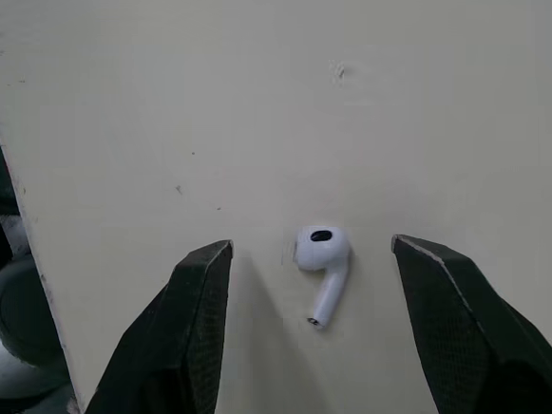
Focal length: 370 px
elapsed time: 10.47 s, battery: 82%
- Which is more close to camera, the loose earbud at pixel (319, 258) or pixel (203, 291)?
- pixel (203, 291)
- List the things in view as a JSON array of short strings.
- ["white earbud", "pale scuffed surface", "two dark gripper fingers", "dark and pale items past the left edge of the surface"]
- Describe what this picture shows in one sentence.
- A single white earbud lies on a pale, scuffed surface between two dark gripper fingers.
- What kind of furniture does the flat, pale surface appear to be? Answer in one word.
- Table
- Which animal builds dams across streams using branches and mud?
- The beaver
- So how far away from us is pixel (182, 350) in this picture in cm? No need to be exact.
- about 6 cm
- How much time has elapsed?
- The elapsed time is 10.47 s.
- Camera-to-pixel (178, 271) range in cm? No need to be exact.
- about 8 cm
